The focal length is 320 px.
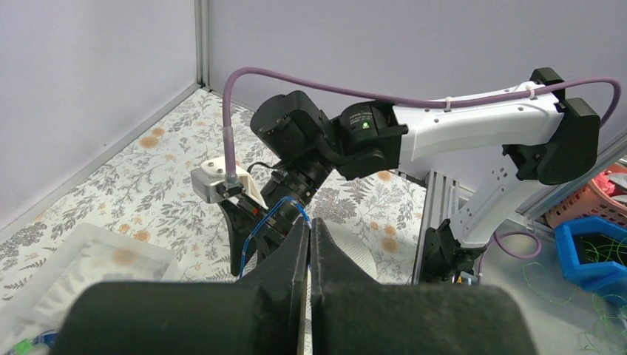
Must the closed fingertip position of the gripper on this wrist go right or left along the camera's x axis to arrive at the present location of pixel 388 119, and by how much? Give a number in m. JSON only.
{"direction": "right", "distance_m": 0.087}

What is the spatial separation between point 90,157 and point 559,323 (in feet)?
3.560

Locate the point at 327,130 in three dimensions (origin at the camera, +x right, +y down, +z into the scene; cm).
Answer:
(1.4, -5.8, 36.7)

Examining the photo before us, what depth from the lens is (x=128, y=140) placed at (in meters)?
0.738

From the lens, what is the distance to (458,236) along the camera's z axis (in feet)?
1.905

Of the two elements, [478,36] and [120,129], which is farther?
[120,129]

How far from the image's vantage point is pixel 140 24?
66.1 centimetres

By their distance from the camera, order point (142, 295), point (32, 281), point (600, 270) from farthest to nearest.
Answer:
point (600, 270) > point (32, 281) > point (142, 295)

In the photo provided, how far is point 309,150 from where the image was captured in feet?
1.201

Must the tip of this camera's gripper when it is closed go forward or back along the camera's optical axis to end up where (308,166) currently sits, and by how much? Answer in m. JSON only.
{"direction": "forward", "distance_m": 0.232}

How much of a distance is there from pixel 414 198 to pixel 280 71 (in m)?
0.500

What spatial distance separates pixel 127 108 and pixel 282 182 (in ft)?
1.803

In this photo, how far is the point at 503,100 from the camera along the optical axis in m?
0.365

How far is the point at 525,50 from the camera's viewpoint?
2.137 feet

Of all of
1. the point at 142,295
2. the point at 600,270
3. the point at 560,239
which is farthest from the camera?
the point at 560,239

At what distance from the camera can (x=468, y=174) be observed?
89.7cm

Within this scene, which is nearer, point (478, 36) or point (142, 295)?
point (142, 295)

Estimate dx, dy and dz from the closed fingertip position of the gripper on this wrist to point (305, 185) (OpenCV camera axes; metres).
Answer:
(-0.009, -0.013, 0.237)

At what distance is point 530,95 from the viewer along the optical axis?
361mm

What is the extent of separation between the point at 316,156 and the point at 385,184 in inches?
20.09

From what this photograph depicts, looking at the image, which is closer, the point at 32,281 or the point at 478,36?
the point at 32,281

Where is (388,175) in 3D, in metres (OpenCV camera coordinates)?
(0.201, -0.014, 0.873)

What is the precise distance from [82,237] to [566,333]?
99.0 cm

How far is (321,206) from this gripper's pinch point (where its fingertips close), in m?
0.601

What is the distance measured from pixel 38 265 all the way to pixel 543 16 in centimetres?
101.4

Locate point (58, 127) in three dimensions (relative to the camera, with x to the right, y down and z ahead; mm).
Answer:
(-470, -97, 576)

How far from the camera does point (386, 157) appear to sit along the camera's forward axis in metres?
0.369
